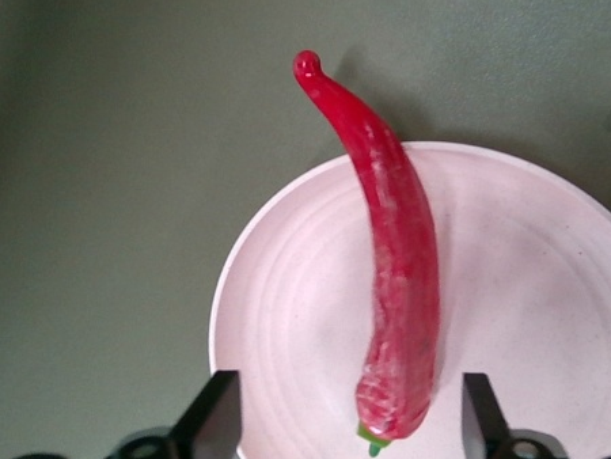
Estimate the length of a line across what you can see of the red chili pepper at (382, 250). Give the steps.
Actual span ≈ 14.8 cm
Endpoints: (354, 94), (415, 430)
Span in pixels = √((415 - 354)² + (430 - 94)²) = 341 px
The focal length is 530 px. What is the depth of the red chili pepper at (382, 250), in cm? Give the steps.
Depth = focal length × actual span / span in pixels = 530 × 14.8 / 341 = 23.0 cm
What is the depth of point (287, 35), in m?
0.228
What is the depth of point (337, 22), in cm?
22.1
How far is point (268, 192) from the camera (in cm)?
24.3
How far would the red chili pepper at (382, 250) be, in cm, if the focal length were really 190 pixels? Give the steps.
Depth = focal length × actual span / span in pixels = 190 × 14.8 / 341 = 8.2 cm
